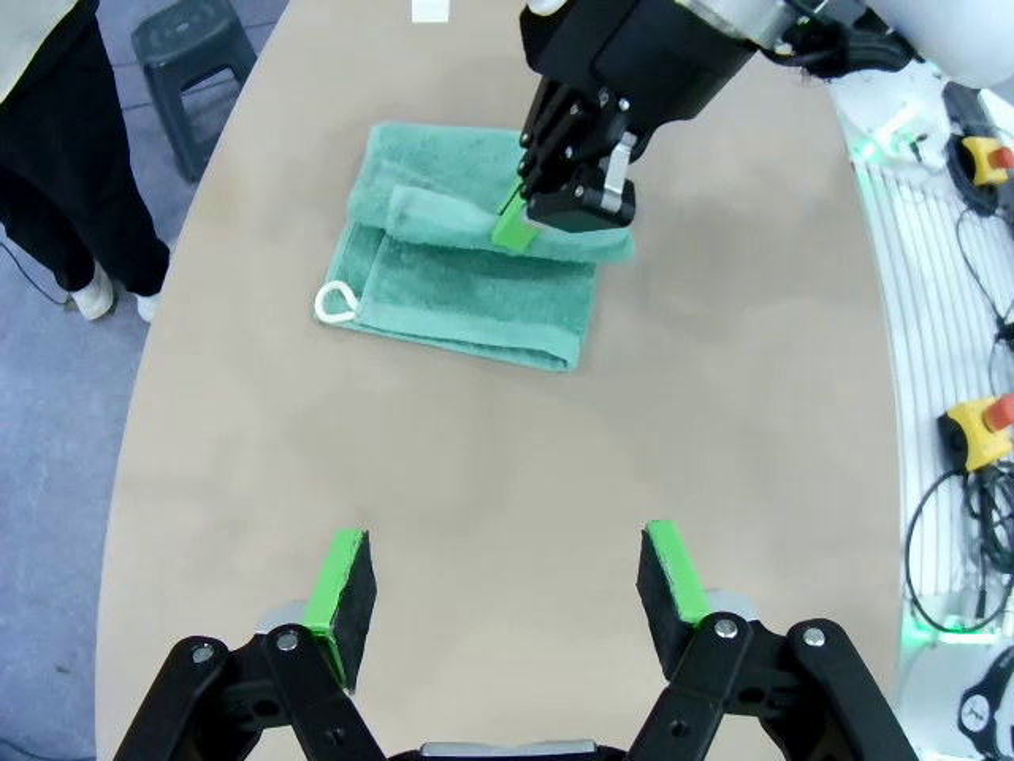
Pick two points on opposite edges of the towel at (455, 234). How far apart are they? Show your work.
Physical size: about 19.0 cm
Edges: (348, 212), (599, 265)
Apparent size = sqrt((599 - 348)^2 + (265 - 212)^2) = 257 px
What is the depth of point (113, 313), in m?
1.275
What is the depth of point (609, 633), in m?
0.343
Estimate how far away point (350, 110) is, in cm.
43.9
